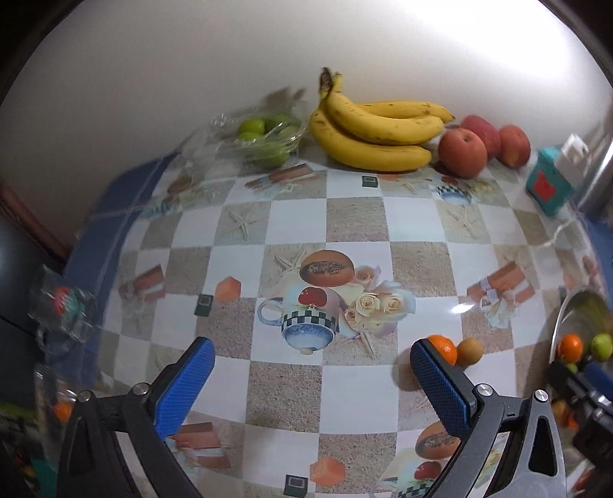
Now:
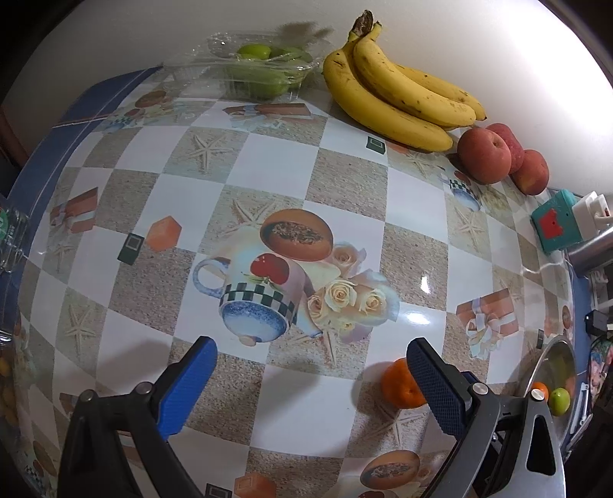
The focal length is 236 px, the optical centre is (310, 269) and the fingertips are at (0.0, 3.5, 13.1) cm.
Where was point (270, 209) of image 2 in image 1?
[303, 255]
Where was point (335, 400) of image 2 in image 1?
[380, 383]
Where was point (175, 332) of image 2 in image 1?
[251, 357]
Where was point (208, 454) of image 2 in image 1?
[286, 447]
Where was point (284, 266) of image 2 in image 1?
[322, 293]
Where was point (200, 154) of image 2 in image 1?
[239, 225]
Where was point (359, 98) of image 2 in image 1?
[344, 147]
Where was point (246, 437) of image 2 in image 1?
[316, 426]
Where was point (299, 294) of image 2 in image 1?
[337, 310]
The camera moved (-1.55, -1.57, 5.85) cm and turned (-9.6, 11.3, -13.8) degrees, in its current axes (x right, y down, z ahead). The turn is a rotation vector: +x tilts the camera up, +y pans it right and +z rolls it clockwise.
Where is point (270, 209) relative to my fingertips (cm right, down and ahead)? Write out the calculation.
In image 1: (303, 255)
Lens distortion: small
Without the rotation = (303, 255) rotated by (9.6, -11.3, 13.8) degrees = (264, 207)
Shift in x = 264 − 270 = -6 px, too small to triangulate
Depth ≈ 17.3 cm
Right of the camera ≈ -3.0 cm
Down from the camera ≈ -4.6 cm
Offset = (right, down, depth) − fingertips = (-3.0, -4.6, 17.3) − (0.0, 3.5, 13.1) = (-3.0, -8.1, 4.2) cm
Would closing now pinch that exact spot? no
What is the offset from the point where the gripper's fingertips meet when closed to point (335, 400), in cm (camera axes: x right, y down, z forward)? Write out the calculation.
In image 1: (380, 383)
Lens distortion: significant, but it mostly cancels in the depth
Without the rotation = (380, 383) rotated by (9.6, -11.3, 13.8) degrees = (307, 342)
Shift in y = 342 − 400 = -58 px
Pixels from centre = 342 − 269 = 73 px
Depth = (focal length × move down − pixels from centre × move ahead) / shift = (236 × (-1.57) − 73 × 5.85) / (-58) = (-370.52 − 427.05) / (-58) = -797.57 / (-58) = 13.8 cm
Right of the camera ≈ 1.7 cm
Down from the camera ≈ 8.7 cm
Offset = (right, down, depth) − fingertips = (1.7, 8.7, 13.8) − (0.0, 3.5, 13.1) = (1.7, 5.2, 0.7) cm
Would closing now pinch that exact spot? no
